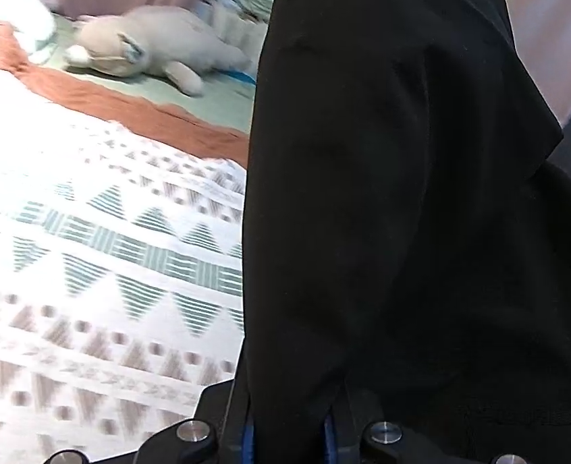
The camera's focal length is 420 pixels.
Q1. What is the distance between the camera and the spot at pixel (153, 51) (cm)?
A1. 100.0 centimeters.

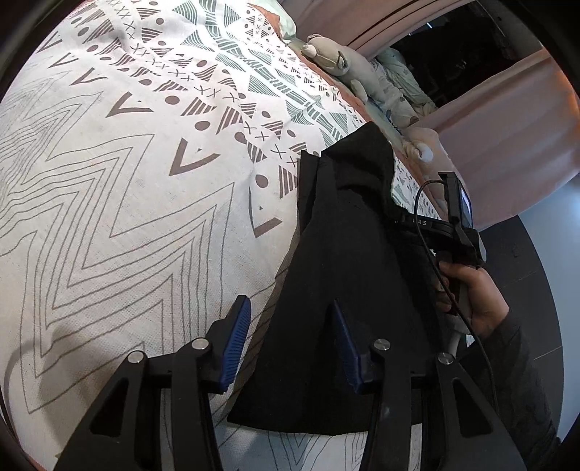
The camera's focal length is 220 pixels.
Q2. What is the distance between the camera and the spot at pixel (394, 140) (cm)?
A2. 89.6 centimeters.

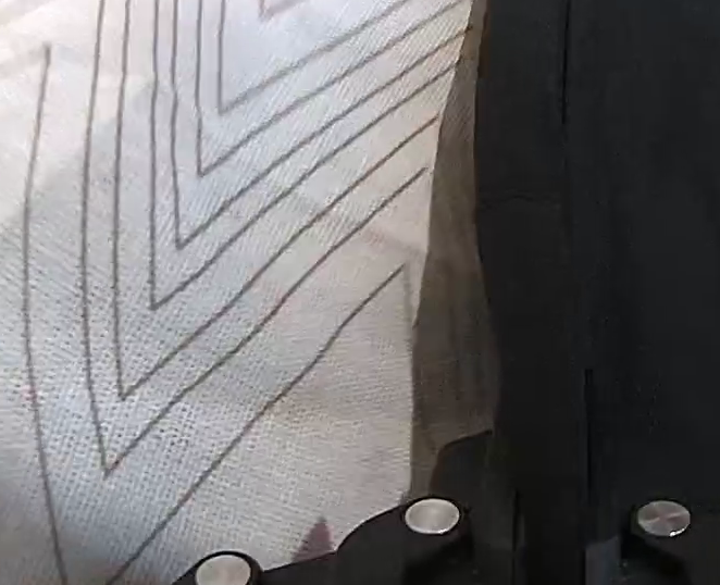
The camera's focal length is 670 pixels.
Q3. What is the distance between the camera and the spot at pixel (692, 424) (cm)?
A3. 14.0 centimeters.

